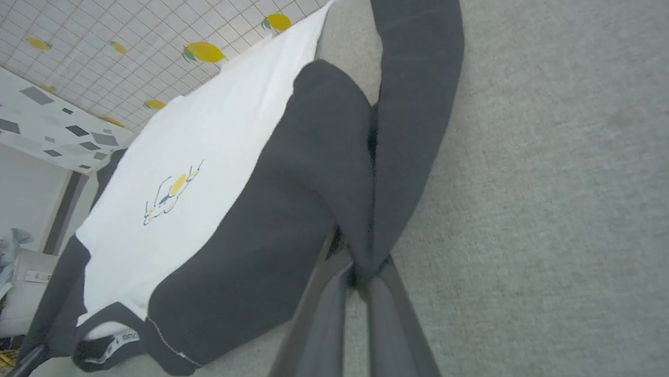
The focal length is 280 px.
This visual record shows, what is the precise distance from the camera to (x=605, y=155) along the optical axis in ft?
0.401

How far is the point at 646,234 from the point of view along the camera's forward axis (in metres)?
0.106

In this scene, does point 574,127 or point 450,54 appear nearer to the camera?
point 574,127

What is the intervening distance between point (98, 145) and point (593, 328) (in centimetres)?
164.7

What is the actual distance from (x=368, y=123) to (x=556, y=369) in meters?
0.152

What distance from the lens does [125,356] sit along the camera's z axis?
243 millimetres

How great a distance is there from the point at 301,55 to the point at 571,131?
23.2 cm

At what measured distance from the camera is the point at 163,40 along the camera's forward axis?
2.770ft

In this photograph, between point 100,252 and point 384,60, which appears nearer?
point 384,60

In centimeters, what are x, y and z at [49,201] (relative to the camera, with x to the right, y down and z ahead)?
(-168.8, 7.8, 165.5)

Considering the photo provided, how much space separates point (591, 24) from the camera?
0.146 meters

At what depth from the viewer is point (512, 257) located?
128 mm

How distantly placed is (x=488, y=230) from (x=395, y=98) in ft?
0.312

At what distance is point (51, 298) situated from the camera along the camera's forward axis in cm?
31.3

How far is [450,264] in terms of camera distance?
0.462 ft

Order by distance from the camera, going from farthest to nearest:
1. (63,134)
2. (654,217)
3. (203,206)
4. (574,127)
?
(63,134)
(203,206)
(574,127)
(654,217)

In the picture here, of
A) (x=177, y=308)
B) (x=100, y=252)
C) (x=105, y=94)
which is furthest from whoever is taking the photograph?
(x=105, y=94)

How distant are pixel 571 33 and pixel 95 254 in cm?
48.3

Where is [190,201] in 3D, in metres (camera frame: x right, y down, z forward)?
(-0.137, 0.012, 0.271)

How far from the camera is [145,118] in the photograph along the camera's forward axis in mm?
1133

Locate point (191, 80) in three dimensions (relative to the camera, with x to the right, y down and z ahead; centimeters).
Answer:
(-49.0, -37.1, 97.8)

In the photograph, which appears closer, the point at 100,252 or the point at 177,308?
the point at 177,308

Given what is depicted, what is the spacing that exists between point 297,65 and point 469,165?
192 mm
